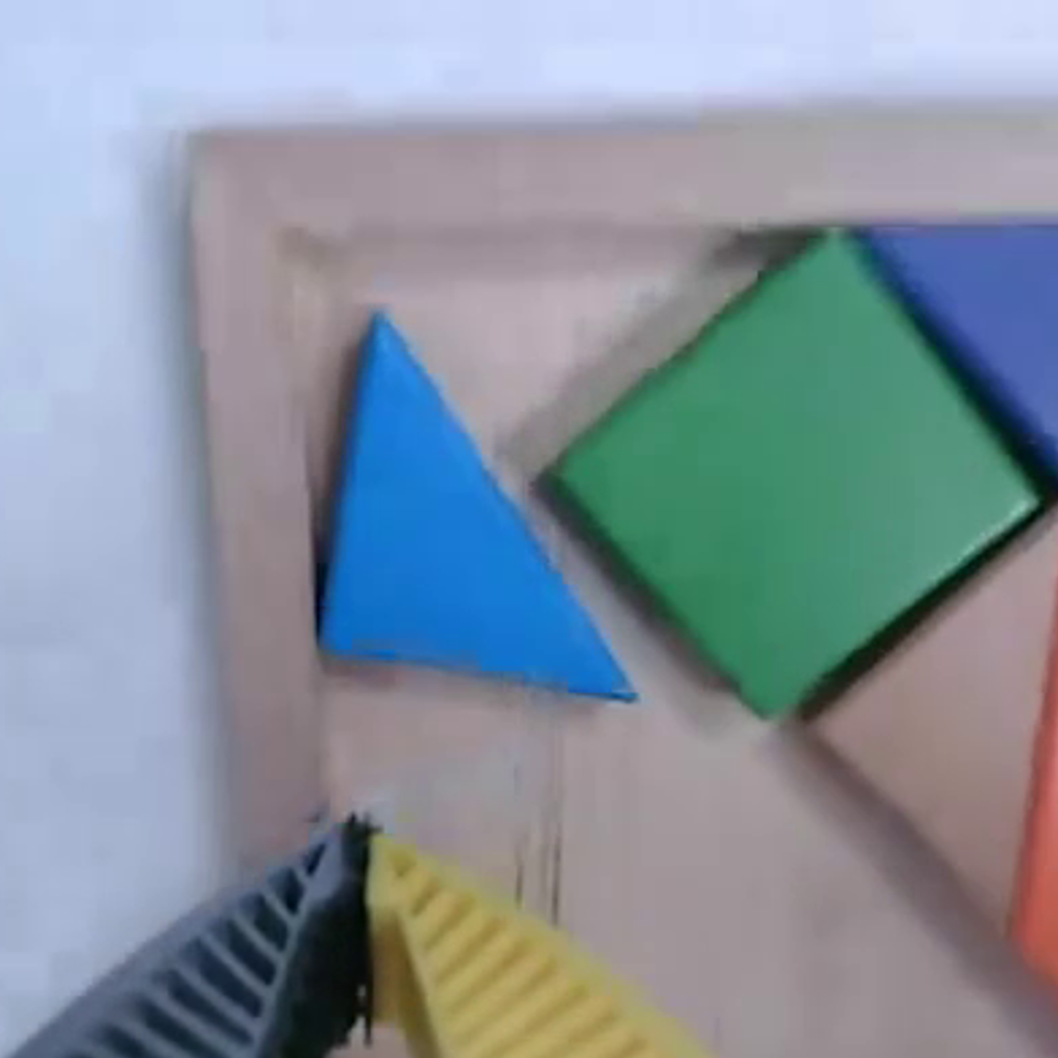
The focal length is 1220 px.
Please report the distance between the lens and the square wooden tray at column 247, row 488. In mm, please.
127 millimetres
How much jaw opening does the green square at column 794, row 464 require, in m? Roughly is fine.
0.04 metres
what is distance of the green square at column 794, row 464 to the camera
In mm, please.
121 millimetres
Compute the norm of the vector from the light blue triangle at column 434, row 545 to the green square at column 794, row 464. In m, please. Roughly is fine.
0.04 metres
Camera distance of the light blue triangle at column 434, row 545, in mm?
125 millimetres
